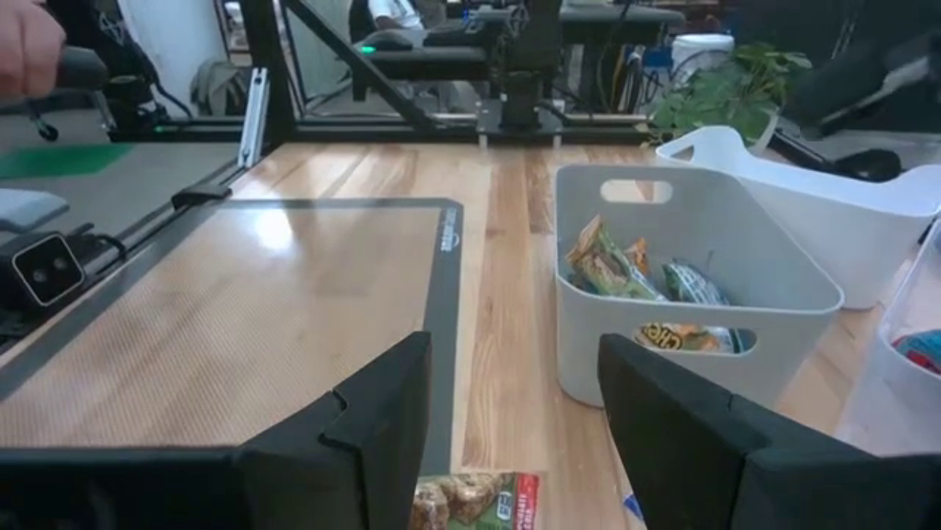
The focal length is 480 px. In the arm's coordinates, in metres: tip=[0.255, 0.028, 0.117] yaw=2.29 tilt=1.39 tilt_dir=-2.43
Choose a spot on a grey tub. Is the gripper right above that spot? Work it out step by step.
Grey tub: pixel (691, 280)
Going straight down, the gripper lands: below the image
Gap right in the image ≈ 0.151 m
Gap up in the image ≈ 0.207 m
Image right, in the arm's axes = (cos(yaw), sin(yaw)) = (cos(2.29), sin(2.29)) = (-0.659, 0.752)
Image up, in the arm's axes = (-sin(yaw), cos(yaw)) = (-0.752, -0.659)
Move = gap right × image right + gap up × image up = 0.151 × (-0.659, 0.752) + 0.207 × (-0.752, -0.659) = (-0.255, -0.023) m
Goal = tip + move = (0.255, 0.028) + (-0.255, -0.023) = (0.000, 0.005) m
Length of the move = √((-0.255)² + (-0.023)²) = 0.256 m
Lined up (within 0.02 m)? 0.256 ≥ 0.02, so no
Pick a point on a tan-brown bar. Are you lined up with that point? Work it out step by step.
Tan-brown bar: pixel (471, 499)
Going straight down, the gripper lands: below the image
Gap right in the image ≈ -0.008 m
Gap up in the image ≈ 0.040 m
Image right, in the arm's axes = (cos(yaw), sin(yaw)) = (cos(2.29), sin(2.29)) = (-0.659, 0.752)
Image up, in the arm's axes = (-sin(yaw), cos(yaw)) = (-0.752, -0.659)
Move = gap right × image right + gap up × image up = -0.008 × (-0.659, 0.752) + 0.040 × (-0.752, -0.659) = (-0.025, -0.032) m
Goal = tip + move = (0.255, 0.028) + (-0.025, -0.032) = (0.230, -0.004) m
Length of the move = √((-0.025)² + (-0.032)²) = 0.041 m
Lined up (within 0.02 m)? 0.041 ≥ 0.02, so no
